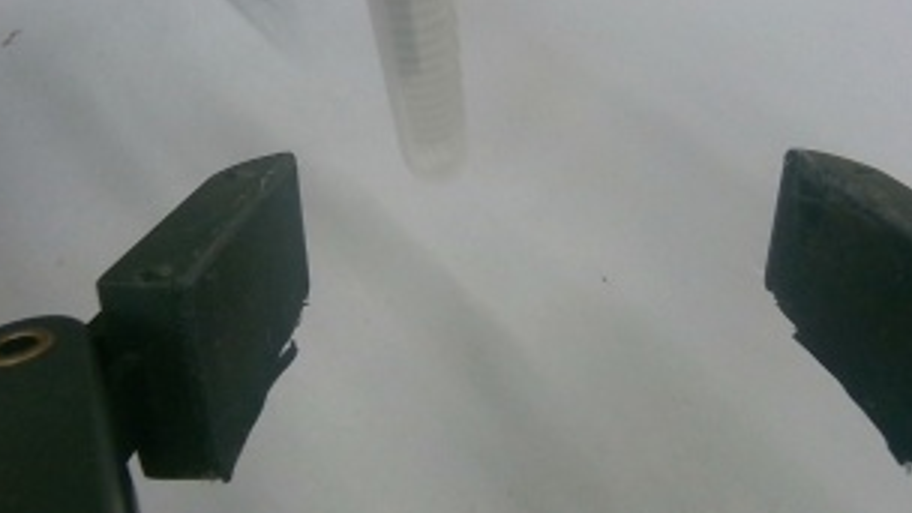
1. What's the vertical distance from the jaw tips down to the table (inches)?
The drop is 2.8 inches.
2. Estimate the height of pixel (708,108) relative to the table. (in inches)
It's 0.0 inches up.
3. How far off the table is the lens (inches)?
The camera is at 6.8 inches.
